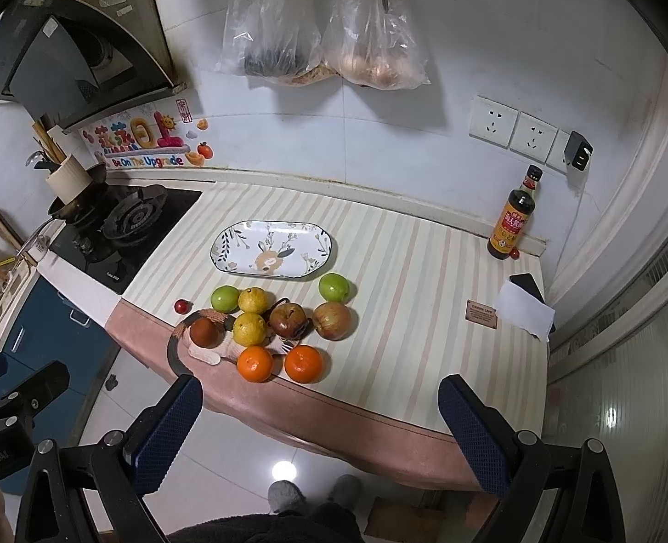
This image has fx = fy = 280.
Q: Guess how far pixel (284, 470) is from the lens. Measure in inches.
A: Depth: 37.0 in.
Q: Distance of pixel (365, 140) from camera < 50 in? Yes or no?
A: yes
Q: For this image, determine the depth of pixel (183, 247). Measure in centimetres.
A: That's 64.9 cm.
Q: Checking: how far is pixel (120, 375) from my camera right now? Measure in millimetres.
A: Roughly 1159 mm from the viewpoint.
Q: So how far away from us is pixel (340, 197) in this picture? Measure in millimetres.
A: About 719 mm from the camera.
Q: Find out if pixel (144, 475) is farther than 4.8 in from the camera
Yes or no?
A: no
